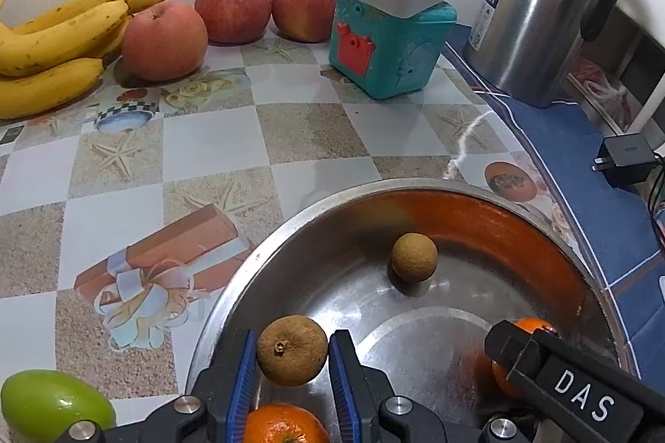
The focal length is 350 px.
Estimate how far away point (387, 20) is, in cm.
19.2
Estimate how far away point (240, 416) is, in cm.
8.0
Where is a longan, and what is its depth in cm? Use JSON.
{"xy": [292, 349], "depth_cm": 10.8}
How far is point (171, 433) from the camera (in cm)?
6.4
